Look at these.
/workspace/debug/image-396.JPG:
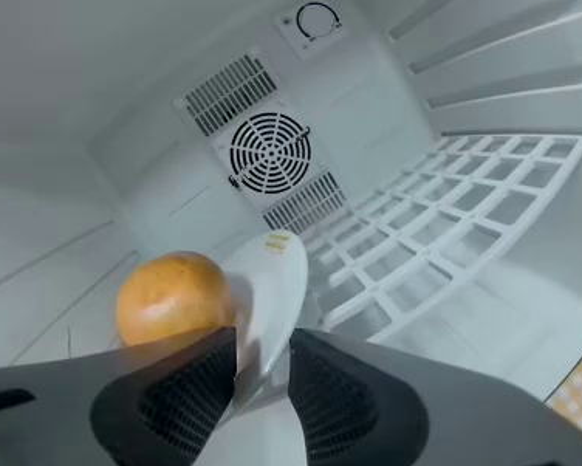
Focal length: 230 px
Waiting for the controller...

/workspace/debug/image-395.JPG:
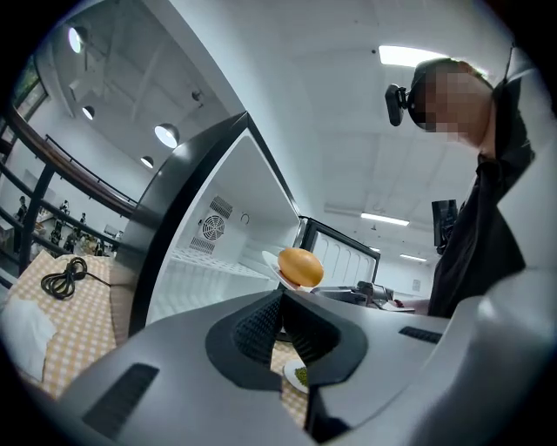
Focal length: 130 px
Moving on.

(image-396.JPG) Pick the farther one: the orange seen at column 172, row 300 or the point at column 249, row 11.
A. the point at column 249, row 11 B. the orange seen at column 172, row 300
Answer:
A
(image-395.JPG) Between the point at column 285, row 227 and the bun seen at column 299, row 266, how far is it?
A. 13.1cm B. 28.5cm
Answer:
B
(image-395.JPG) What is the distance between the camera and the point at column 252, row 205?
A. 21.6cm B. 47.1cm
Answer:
B
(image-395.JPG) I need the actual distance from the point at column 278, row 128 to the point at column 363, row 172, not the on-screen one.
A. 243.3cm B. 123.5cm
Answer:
A
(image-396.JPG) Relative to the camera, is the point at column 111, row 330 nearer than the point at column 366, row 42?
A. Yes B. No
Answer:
A
